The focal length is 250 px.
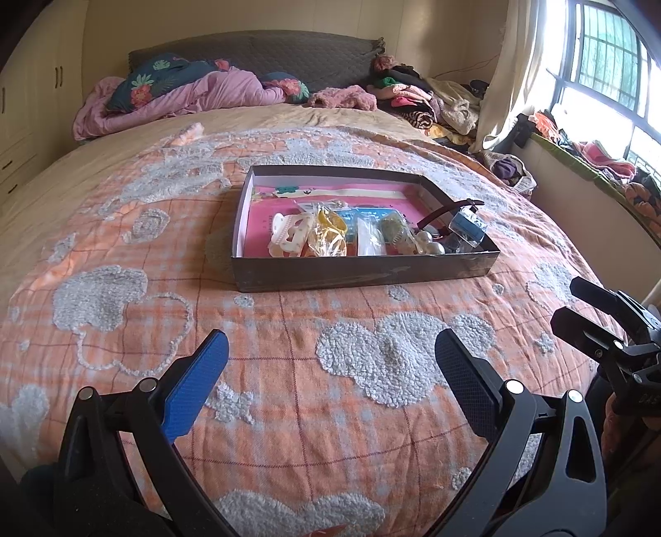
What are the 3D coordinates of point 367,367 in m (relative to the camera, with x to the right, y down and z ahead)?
(0.030, 0.082, 0.186)

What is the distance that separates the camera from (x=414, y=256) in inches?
9.15

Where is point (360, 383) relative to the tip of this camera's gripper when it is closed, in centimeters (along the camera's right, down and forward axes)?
(2.3, 5.6, 4.5)

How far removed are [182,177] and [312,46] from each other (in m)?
1.875

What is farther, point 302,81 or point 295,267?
point 302,81

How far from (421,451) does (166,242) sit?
1.089 ft

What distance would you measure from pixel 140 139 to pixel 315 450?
110.3cm

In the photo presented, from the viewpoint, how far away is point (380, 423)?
0.153 meters

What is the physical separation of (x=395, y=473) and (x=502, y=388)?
0.399ft

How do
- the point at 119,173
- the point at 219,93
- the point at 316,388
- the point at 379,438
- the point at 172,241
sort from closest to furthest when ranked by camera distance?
the point at 379,438
the point at 316,388
the point at 172,241
the point at 119,173
the point at 219,93

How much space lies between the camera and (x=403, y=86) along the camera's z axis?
136.7 cm

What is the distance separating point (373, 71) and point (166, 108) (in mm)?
1576

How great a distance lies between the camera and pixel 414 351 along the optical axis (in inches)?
7.96

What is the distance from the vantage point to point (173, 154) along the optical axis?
49.2 centimetres

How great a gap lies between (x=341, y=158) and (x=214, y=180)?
272mm

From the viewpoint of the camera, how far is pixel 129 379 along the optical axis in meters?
0.140

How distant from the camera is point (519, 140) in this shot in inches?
55.02

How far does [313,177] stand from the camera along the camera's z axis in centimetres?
39.4

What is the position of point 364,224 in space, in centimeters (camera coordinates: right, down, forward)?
(3.9, -4.4, 28.9)

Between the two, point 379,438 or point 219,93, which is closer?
point 379,438

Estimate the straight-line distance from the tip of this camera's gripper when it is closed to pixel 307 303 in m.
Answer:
0.093

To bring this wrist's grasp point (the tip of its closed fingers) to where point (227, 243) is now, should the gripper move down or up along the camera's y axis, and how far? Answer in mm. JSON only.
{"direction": "up", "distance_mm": 56}

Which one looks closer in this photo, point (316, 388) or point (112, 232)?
point (316, 388)

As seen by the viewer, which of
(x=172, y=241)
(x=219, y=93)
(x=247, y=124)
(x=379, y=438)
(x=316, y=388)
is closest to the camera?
(x=379, y=438)

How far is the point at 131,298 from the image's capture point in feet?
0.622

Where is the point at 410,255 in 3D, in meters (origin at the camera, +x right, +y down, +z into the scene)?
(0.075, -0.007, 0.231)

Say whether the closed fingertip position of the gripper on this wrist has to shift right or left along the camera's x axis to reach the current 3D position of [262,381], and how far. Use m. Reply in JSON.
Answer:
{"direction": "left", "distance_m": 0.048}
